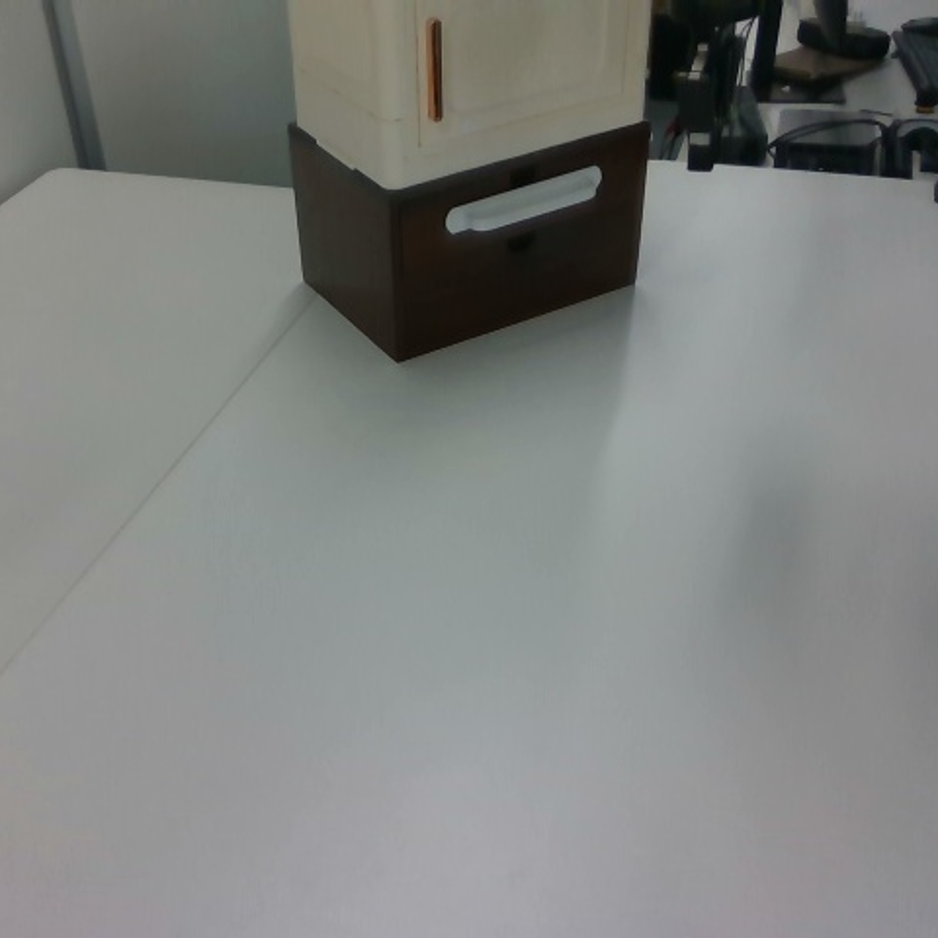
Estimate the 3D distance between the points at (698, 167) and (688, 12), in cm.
13.5
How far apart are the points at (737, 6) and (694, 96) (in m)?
0.073
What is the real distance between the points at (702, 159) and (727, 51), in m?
0.091
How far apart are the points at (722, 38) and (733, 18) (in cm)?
1.7
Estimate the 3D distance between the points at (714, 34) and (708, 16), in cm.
1.5
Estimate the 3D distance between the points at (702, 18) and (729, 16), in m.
0.021
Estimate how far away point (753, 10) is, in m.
0.948
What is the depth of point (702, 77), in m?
0.951
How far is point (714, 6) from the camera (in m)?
0.945
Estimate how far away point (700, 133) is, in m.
1.017
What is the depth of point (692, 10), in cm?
95.6
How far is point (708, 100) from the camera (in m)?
0.969
